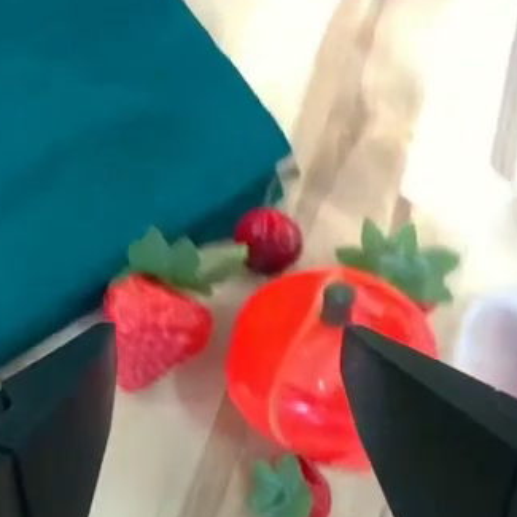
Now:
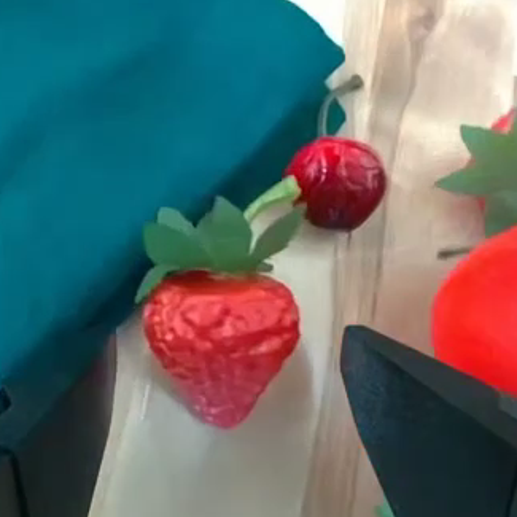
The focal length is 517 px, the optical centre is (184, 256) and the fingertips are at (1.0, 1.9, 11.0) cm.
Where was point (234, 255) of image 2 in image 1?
[183, 276]
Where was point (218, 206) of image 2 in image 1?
[188, 241]
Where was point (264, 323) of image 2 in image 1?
[186, 322]
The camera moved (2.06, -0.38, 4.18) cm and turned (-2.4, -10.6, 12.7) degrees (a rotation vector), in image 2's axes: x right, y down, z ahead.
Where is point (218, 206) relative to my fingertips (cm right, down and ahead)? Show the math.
In image 1: (188, 241)
Lens distortion: small
Corrected for the turn = (188, 241) rotated by (2.4, 10.6, -12.7) degrees = (278, 208)
Disparity in x = 278 − 218 = 60 px
Pixels from centre = 278 − 184 = 94 px
Depth = (focal length × move right − pixels from centre × move ahead) / disparity = (517 × 2.06 − 94 × 4.18) / 60 = (1065.02 − 392.92) / 60 = 672.1 / 60 = 11.2 cm
Right of the camera = (x − centre x) × depth / focal length = (218 − 184) × 11.2 / 517 = 0.7 cm
Down from the camera = (y − centre y) × depth / focal length = (206 − 256) × 11.2 / 517 = -1.1 cm
Offset = (right, down, depth) − fingertips = (0.7, -1.1, 11.2) − (1.0, 1.9, 11.0) = (-0.3, -3.0, 0.2) cm
Between the fingers? no
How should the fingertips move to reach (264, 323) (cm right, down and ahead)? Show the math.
In image 1: (186, 322)
Lens distortion: small
Corrected for the turn = (186, 322) rotated by (2.4, 10.6, -12.7) degrees = (294, 289)
Disparity in y = 289 − 323 = -34 px
Pixels from centre = 289 − 256 = 33 px
Depth = (focal length × move down − pixels from centre × move ahead) / disparity = (517 × (-0.38) − 33 × 4.18) / (-34) = (-196.46 − 137.94) / (-34) = -334.4 / (-34) = 9.8 cm
Right of the camera = (x − centre x) × depth / focal length = (264 − 184) × 9.8 / 517 = 1.5 cm
Down from the camera = (y − centre y) × depth / focal length = (323 − 256) × 9.8 / 517 = 1.3 cm
Offset = (right, down, depth) − fingertips = (1.5, 1.3, 9.8) − (1.0, 1.9, 11.0) = (0.5, -0.6, -1.2) cm
Between the fingers? yes
